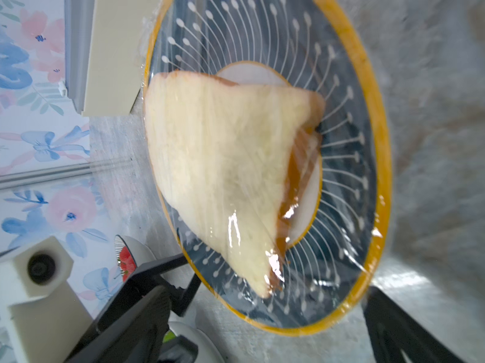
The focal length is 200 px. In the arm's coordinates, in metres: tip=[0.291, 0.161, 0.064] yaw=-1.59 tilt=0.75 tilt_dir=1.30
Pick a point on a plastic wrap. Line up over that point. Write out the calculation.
Plastic wrap: pixel (263, 111)
Spot straight below the gripper: (308, 263)
Offset right in the picture ~ -0.020 m
Offset up in the picture ~ 0.078 m
Picture right, in the arm's axes = (cos(yaw), sin(yaw)) = (cos(-1.59), sin(-1.59)) = (-0.019, -1.000)
Picture up, in the arm's axes = (-sin(yaw), cos(yaw)) = (1.000, -0.019)
Move = offset right * picture right + offset up * picture up = -0.020 * (-0.019, -1.000) + 0.078 * (1.000, -0.019) = (0.078, 0.019) m
New position = tip + move = (0.291, 0.161) + (0.078, 0.019) = (0.369, 0.180) m
Length of the move = sqrt(0.078**2 + 0.019**2) = 0.080 m
Lined up already (within 0.02 m)? 0.080 >= 0.02, so no
